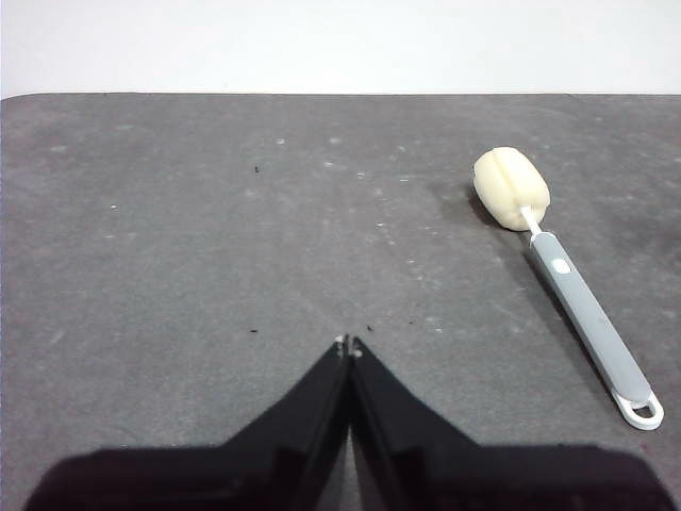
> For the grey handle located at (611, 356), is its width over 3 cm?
nope
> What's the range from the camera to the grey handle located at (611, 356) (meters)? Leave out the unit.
0.279
